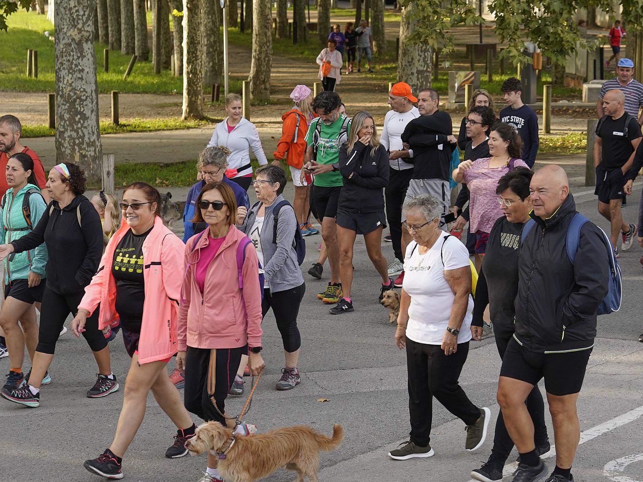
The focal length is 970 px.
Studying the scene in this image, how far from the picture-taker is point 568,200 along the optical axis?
5.32 m

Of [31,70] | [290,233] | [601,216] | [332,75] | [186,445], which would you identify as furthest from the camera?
[31,70]

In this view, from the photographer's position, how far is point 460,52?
48.0m

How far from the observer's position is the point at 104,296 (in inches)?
237

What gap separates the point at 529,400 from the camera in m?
5.86

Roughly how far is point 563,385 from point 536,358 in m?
0.20

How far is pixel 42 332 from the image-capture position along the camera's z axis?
6.95m

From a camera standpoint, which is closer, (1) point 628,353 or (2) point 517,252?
(2) point 517,252

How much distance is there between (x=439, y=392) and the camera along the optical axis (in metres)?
5.90

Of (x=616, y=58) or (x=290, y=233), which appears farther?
(x=616, y=58)

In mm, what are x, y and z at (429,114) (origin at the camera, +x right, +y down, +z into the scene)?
(1197, -1412, 10853)

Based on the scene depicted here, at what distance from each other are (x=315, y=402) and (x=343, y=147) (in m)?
3.28

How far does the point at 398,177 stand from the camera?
1106 centimetres

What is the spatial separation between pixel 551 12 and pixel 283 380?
12.4 meters

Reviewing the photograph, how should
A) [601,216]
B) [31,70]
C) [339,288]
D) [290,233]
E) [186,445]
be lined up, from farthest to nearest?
[31,70] → [601,216] → [339,288] → [290,233] → [186,445]

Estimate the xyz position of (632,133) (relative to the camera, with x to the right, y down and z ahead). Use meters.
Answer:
(3.59, -1.24, 11.33)

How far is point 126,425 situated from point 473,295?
2241 millimetres

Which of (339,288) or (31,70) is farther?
(31,70)

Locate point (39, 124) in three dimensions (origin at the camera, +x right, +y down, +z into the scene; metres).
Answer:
(-7.73, -3.19, 26.30)

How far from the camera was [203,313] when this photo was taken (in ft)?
18.7

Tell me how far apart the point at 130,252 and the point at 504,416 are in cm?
244

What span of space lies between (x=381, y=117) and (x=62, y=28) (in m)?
12.2

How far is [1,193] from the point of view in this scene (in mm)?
8899
